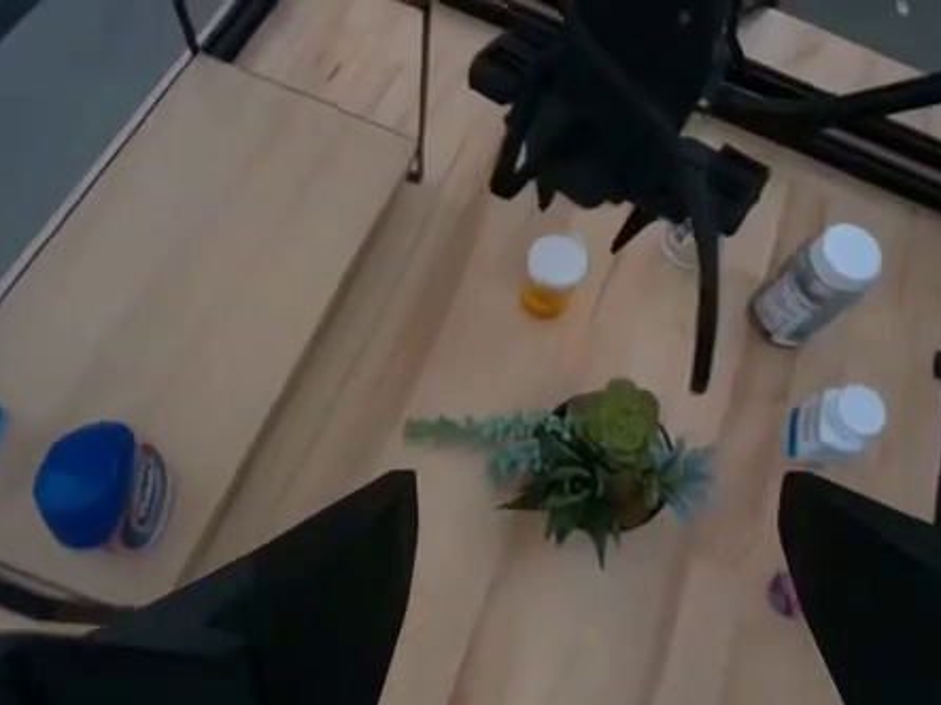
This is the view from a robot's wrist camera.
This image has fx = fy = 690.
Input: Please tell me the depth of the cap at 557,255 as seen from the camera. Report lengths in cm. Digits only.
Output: 53.0
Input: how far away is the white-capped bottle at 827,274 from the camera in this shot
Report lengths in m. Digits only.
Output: 0.524
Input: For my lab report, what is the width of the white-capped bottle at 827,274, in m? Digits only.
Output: 0.056
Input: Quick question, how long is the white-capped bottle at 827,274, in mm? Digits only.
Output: 118
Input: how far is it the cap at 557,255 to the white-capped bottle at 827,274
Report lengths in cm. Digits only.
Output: 20.7
